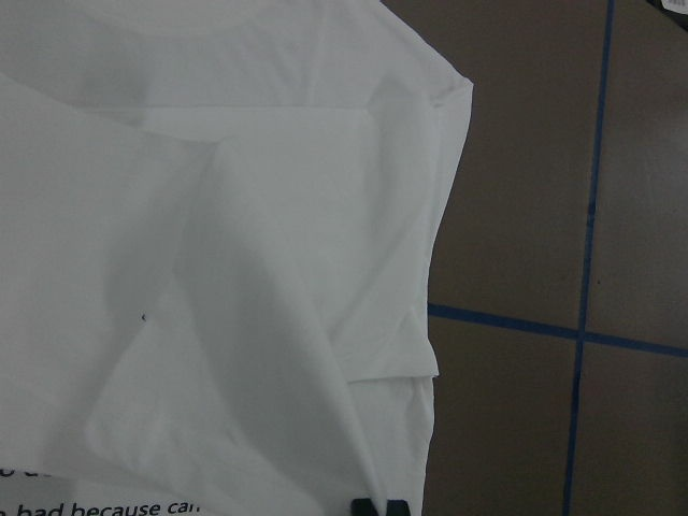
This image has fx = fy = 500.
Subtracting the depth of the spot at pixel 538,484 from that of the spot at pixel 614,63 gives 8.9 cm.
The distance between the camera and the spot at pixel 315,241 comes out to 34.8 cm.
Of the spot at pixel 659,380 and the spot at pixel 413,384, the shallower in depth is the spot at pixel 413,384.
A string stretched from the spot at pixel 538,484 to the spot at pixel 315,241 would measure 30.5 cm.
